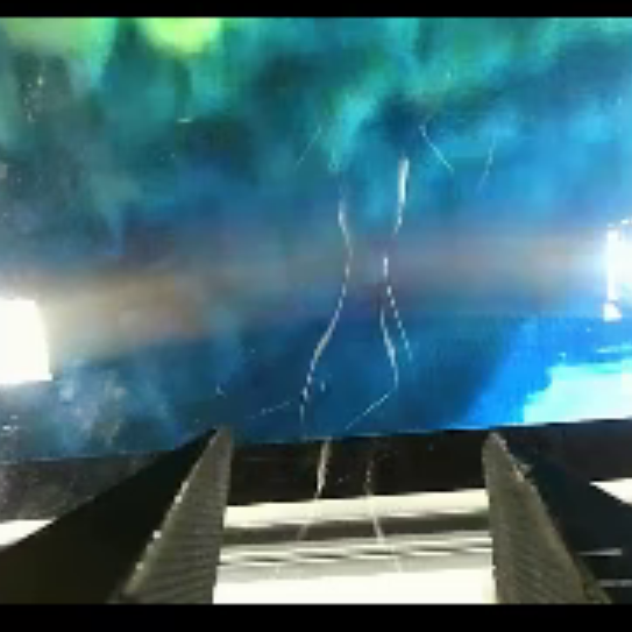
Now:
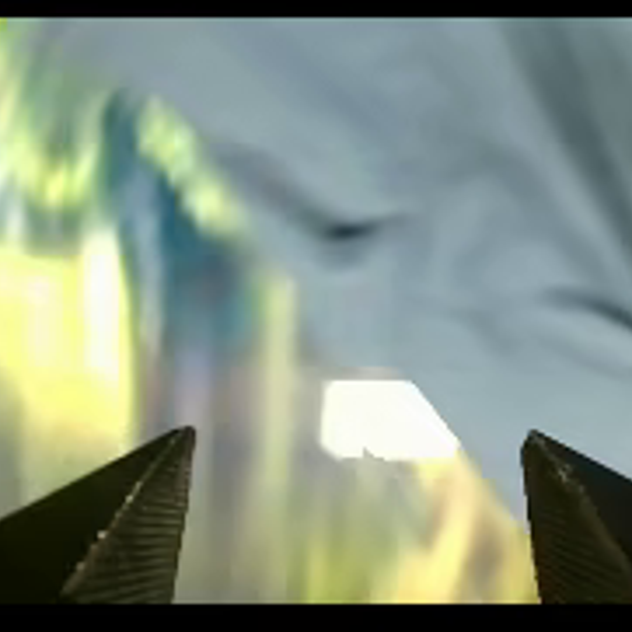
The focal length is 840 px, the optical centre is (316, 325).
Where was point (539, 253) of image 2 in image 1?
out of view
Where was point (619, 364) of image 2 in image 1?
out of view
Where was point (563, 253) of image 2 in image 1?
out of view
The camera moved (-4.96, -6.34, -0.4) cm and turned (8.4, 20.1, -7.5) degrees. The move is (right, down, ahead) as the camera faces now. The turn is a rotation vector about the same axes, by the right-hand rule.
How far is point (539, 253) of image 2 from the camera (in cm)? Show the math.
Same point in image 1: out of view, so can't triangulate
Depth by eye ≈ 32.9 cm
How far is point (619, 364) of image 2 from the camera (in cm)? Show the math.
Same point in image 1: out of view, so can't triangulate
Depth by eye ≈ 35.1 cm
